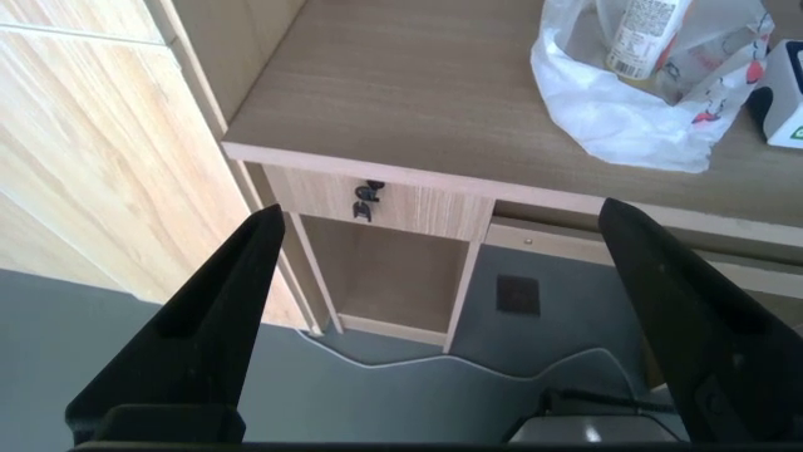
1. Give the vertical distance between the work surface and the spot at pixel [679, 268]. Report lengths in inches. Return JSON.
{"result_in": 9.9}
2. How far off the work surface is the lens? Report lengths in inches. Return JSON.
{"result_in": 13.3}
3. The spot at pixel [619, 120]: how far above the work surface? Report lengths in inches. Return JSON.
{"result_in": 2.1}
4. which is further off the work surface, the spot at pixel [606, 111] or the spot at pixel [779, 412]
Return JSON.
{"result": "spot at pixel [779, 412]"}
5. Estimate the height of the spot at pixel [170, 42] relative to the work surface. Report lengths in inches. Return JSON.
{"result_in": 4.3}
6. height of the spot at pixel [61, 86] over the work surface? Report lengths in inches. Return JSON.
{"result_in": 1.5}
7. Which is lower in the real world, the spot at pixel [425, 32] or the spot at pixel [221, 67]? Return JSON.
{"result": "spot at pixel [425, 32]"}
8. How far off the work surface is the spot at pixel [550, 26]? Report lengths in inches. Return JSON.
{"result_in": 3.5}
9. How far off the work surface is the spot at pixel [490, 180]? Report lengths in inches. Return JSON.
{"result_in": 0.0}
